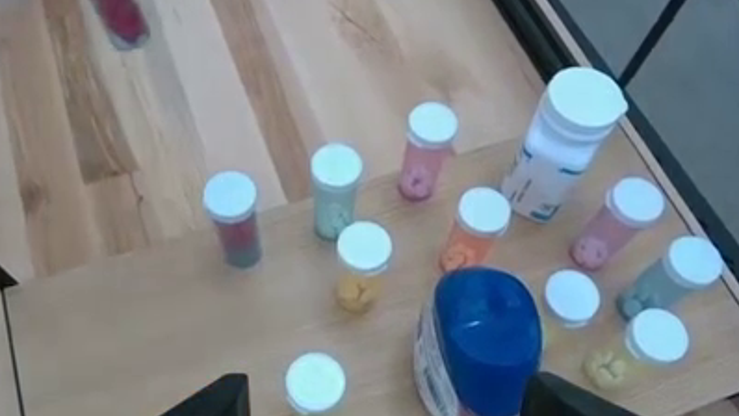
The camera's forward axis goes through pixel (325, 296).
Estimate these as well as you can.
Q1. Report the vector from the camera to the slim vial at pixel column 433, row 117 as three numbers in cm, with axes x right, y down, z forward.
A1. (5.5, -9.5, 32.6)

Q2. Estimate the offset from the camera to the wider blue bottle in cm, expressed along x right, y down, z forward.
A2. (6.0, 1.8, 24.6)

